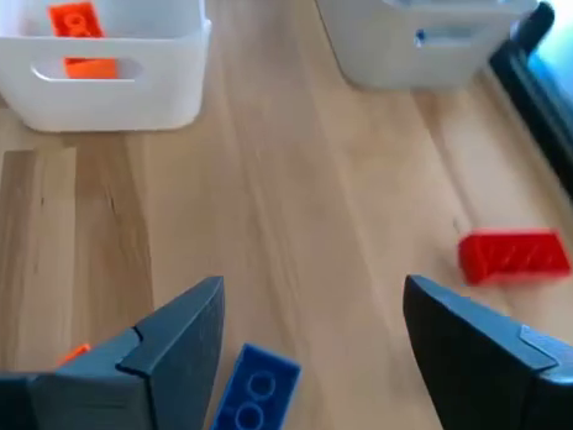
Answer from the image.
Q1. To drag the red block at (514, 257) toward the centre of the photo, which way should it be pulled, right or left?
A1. left

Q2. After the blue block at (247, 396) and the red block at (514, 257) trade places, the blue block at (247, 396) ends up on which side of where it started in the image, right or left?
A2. right

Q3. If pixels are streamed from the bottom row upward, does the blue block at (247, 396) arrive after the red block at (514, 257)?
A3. no

